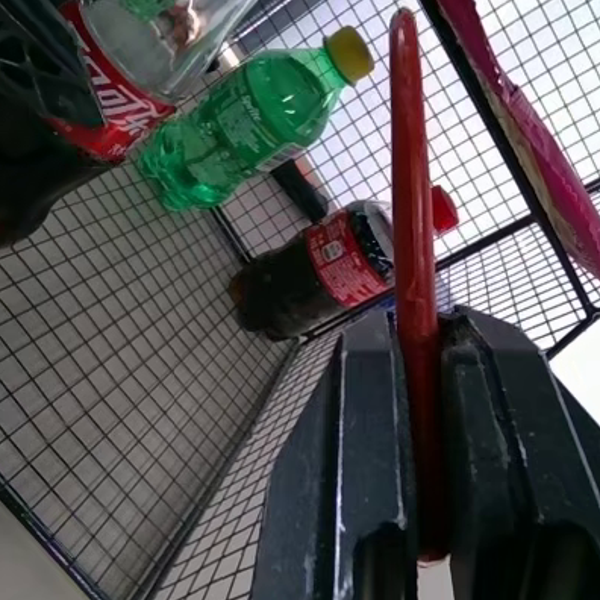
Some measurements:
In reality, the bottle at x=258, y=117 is 5.8cm wide.
